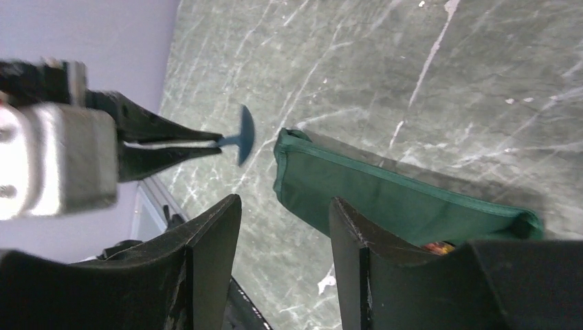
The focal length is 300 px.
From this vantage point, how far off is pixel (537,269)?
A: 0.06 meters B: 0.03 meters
B

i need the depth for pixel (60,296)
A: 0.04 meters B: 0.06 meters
A

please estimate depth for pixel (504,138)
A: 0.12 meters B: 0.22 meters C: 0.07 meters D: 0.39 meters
B

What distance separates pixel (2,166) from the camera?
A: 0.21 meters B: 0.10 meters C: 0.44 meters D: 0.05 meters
B

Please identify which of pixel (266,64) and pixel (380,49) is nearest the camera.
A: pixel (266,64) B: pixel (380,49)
B

